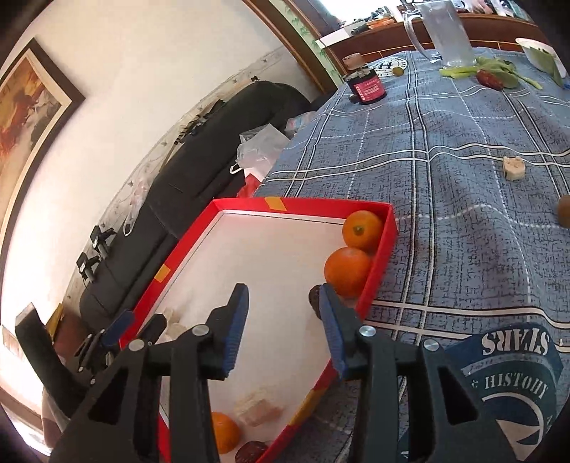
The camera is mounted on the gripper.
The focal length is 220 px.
(1) The spot at pixel (294, 97) vs the spot at pixel (415, 336), which is nearer the lens?
Solution: the spot at pixel (415, 336)
(2) Where along the depth axis is the spot at pixel (416, 263), counting from the camera?
Solution: ~5.0 inches
(3) Depth reading at the spot at pixel (357, 182)?
Solution: ~8.3 inches
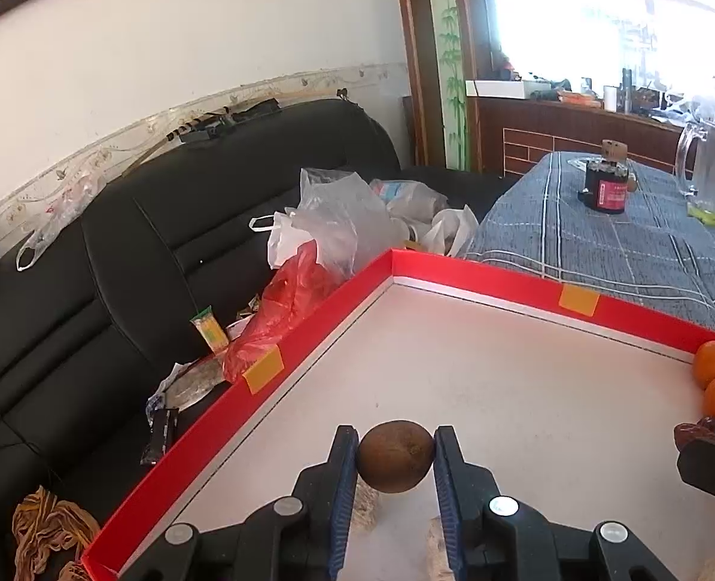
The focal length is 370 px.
(4) The spot at pixel (353, 70) vs the spot at pixel (154, 303), which is nearer the lens?
Solution: the spot at pixel (154, 303)
(5) Where along the depth axis is the spot at pixel (627, 388), counting from the camera?
Solution: ~6.2 inches
(6) Depth reading at the spot at pixel (347, 39)?
Solution: ~49.8 inches
